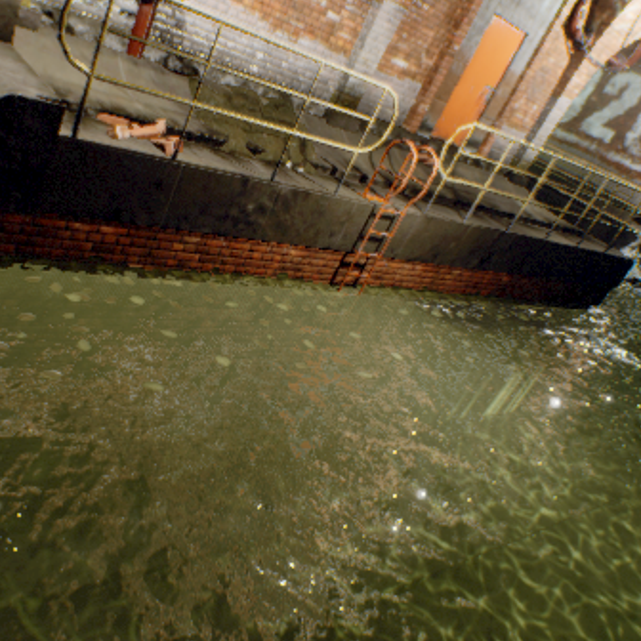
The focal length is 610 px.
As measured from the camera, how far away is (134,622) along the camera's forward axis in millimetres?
7044

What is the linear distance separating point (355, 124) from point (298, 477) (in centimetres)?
566

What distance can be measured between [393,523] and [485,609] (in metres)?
1.92

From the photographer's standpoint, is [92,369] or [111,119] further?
[92,369]

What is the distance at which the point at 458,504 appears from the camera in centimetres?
1221

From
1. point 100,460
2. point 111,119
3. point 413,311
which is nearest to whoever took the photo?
point 111,119

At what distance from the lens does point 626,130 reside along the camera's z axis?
20.8 meters

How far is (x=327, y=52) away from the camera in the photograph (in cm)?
873

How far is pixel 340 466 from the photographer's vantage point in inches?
423

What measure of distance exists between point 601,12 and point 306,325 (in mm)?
8266

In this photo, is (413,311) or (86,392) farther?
(413,311)

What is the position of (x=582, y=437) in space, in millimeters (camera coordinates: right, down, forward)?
(7011, 3168, 17819)

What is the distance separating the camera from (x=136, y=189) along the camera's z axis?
552 centimetres

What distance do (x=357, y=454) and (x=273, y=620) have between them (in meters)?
3.64

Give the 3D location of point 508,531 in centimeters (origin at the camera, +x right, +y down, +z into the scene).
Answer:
(351, 403, 1243)

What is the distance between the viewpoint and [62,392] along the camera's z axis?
6509 millimetres

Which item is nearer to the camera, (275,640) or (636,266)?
(275,640)

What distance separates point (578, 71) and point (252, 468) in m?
9.61

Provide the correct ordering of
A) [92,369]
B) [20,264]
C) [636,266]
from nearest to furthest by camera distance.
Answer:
[20,264] < [92,369] < [636,266]

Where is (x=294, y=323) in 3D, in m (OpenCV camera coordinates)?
(-0.39, 0.03, 8.27)

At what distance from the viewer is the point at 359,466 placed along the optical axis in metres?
11.1

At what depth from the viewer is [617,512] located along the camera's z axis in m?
15.4

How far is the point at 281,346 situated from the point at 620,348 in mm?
13844
